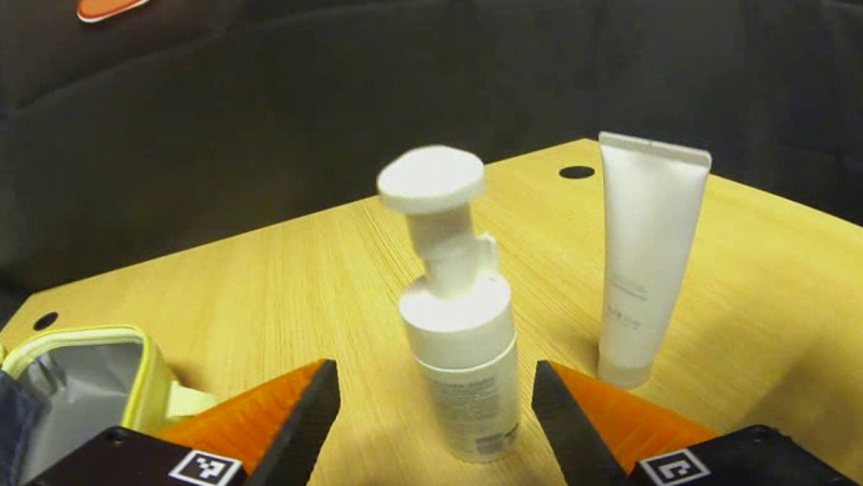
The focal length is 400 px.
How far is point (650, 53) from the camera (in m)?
0.68
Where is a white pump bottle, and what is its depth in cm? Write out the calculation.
Pixel: (481, 414)
Opposite edges: (401, 313), (510, 294)
Size in the image = √((510 − 401)² + (313 − 294)²) = 111 px
Physical size ≈ 3.9 cm
Depth = focal length × physical size ÷ size in the image = 400 × 3.9 ÷ 111 = 14.1 cm
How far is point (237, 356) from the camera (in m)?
0.32
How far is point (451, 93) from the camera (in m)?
0.60
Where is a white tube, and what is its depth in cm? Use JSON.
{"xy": [653, 173], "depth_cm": 16.5}
